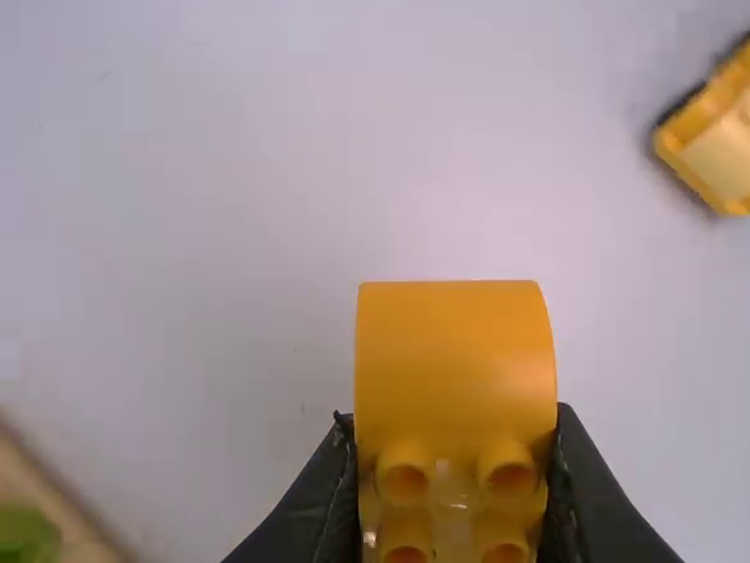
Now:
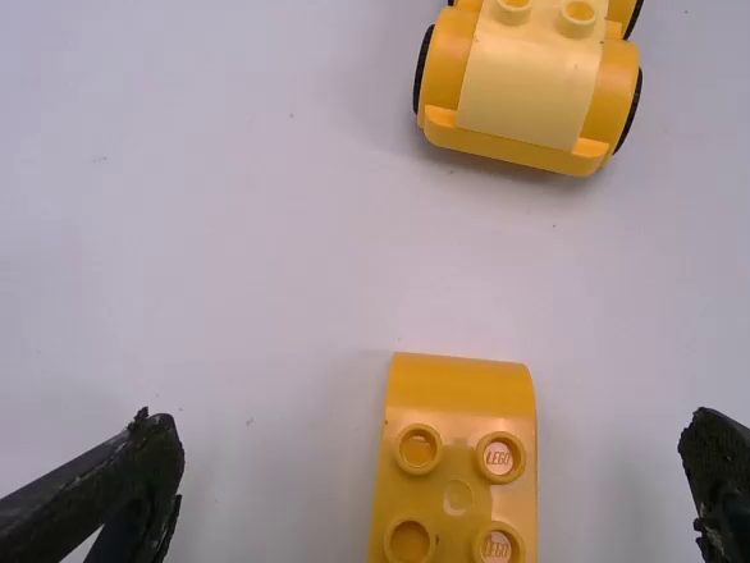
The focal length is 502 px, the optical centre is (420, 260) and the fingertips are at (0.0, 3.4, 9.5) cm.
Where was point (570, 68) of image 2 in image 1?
out of view
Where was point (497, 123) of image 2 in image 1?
[699, 166]
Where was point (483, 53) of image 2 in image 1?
[719, 129]
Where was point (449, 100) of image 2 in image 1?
[684, 138]
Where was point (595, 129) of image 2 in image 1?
[747, 200]
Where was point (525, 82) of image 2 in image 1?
[729, 158]
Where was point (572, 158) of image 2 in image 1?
[722, 206]
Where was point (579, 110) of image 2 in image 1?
[747, 187]
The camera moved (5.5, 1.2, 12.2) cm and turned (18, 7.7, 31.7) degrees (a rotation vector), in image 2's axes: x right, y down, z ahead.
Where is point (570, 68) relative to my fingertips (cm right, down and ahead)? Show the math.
Same point in image 1: out of view, so can't triangulate
Depth ≈ 11.9 cm
Right of the camera = (x - centre x) * depth / focal length = (570 - 420) * 11.9 / 502 = 3.6 cm
Down from the camera = (y - centre y) * depth / focal length = (68 - 260) * 11.9 / 502 = -4.6 cm
Offset = (right, down, depth) - fingertips = (3.6, -4.6, 11.9) - (0.0, 3.4, 9.5) = (3.6, -8.0, 2.4) cm
Between the fingers? no
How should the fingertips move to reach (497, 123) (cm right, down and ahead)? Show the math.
Same point in image 1: (699, 166)
Lens distortion: small
Corrected for the turn = (699, 166) rotated by (-18, -7.7, -31.7) degrees = (568, 216)
Disparity in y = 216 - 123 = 93 px
Pixels from centre = 216 - 260 = -44 px
Depth = (focal length * move down - pixels from centre * move ahead) / disparity = (502 * 1.2 - (-44) * 12.2) / 93 = (602.4 - (-536.8)) / 93 = 1139.2 / 93 = 12.2 cm
Right of the camera = (x - centre x) * depth / focal length = (497 - 420) * 12.2 / 502 = 1.9 cm
Down from the camera = (y - centre y) * depth / focal length = (123 - 260) * 12.2 / 502 = -3.3 cm
Offset = (right, down, depth) - fingertips = (1.9, -3.3, 12.2) - (0.0, 3.4, 9.5) = (1.9, -6.7, 2.7) cm
Between the fingers? no
